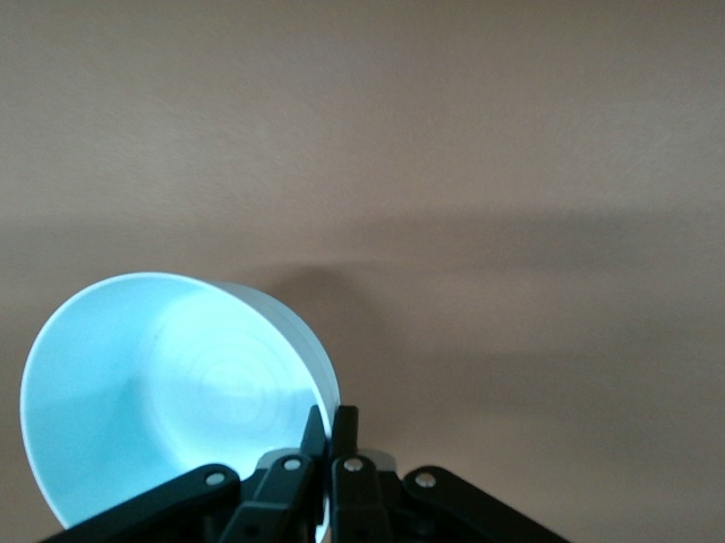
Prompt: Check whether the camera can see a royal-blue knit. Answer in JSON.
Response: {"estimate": false}

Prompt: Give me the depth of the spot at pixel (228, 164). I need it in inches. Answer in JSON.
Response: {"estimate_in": 9}

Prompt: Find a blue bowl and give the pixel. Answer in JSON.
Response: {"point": [170, 386]}

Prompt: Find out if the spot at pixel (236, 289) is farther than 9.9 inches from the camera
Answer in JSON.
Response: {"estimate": false}

